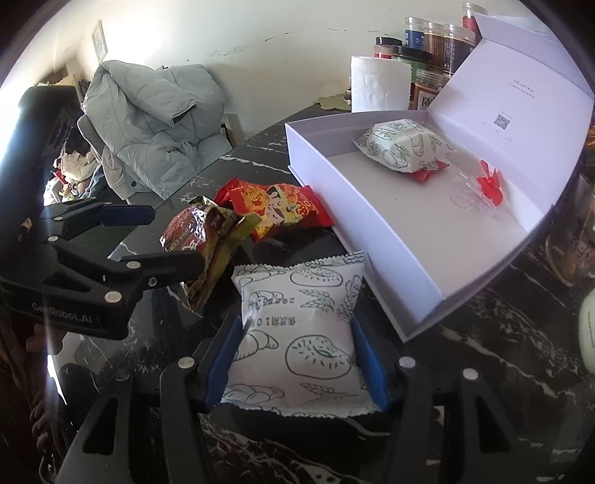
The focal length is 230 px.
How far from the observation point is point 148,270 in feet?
0.330

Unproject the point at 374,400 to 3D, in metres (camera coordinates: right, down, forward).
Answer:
(0.030, 0.054, 0.071)

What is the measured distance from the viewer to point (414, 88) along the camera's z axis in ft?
0.884

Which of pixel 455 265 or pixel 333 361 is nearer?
pixel 333 361

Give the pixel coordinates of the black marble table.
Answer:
(483, 353)

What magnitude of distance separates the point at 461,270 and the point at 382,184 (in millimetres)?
120

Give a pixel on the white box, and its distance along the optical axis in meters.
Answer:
[372, 231], 0.131 meters

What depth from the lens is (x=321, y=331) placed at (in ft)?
0.323

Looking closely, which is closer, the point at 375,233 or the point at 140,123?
the point at 375,233

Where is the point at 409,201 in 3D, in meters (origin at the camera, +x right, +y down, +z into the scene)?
(0.113, -0.056, 0.203)

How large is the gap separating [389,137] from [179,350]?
0.899ft

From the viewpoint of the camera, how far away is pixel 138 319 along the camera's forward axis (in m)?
0.158

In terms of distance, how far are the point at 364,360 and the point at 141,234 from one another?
0.261 m

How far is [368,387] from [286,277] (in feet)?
0.232

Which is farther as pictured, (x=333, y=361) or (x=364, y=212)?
(x=364, y=212)

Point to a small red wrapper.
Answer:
[427, 171]

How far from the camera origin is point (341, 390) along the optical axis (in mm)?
85

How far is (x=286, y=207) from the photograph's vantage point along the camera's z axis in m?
0.181

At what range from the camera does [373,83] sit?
22.8 cm

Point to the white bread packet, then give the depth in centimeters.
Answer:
[297, 335], 9.7 centimeters

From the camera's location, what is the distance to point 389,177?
228 mm
